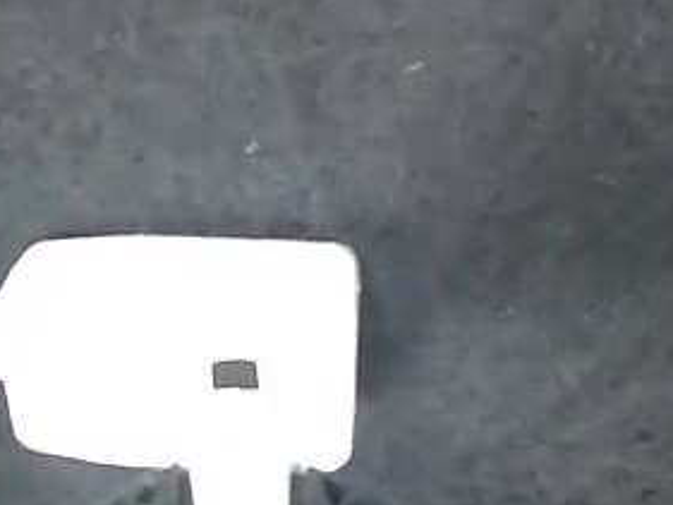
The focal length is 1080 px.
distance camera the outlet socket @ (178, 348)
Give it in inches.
Its depth is about 5.9 inches.
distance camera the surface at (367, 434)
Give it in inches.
Its depth is about 6.8 inches.
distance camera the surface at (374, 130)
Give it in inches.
Its depth is about 5.9 inches.
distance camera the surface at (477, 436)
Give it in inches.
Its depth is about 6.8 inches.
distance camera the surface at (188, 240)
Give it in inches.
Its depth is about 6.1 inches.
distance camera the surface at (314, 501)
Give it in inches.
Its depth is about 5.0 inches.
